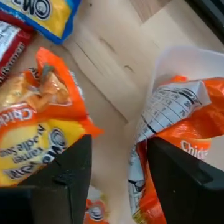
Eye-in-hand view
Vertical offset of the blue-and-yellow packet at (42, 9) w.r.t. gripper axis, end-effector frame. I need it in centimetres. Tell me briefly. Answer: Roughly 7.9 centimetres up.
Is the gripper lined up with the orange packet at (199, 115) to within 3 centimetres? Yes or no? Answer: no
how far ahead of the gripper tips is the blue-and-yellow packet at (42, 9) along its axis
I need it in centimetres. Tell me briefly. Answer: Around 12.0 centimetres to go.
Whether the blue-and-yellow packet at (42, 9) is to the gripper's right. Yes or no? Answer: no
